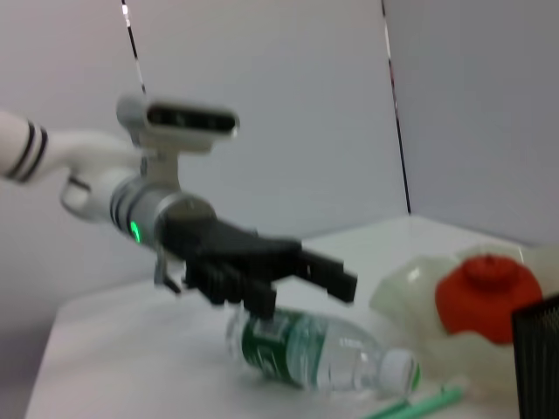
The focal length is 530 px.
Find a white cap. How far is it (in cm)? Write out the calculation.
Position in the image: (400, 373)
Endpoints: (379, 371), (419, 371)
Size in pixels = 419 - 379 = 40 px
Actual size ≈ 3.0 cm
Depth = focal length · actual size / size in pixels = 530 · 3.0 / 40 = 39.8 cm
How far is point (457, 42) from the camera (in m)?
0.724
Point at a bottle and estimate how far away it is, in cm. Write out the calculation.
Position in the image: (303, 349)
Endpoints: (317, 388), (330, 318)
Size in pixels = √((330 - 317)² + (388 - 318)²) = 71 px
Actual size ≈ 5.6 cm
Depth = focal length · actual size / size in pixels = 530 · 5.6 / 71 = 41.8 cm
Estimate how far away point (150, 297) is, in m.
0.750
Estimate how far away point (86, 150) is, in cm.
49.1
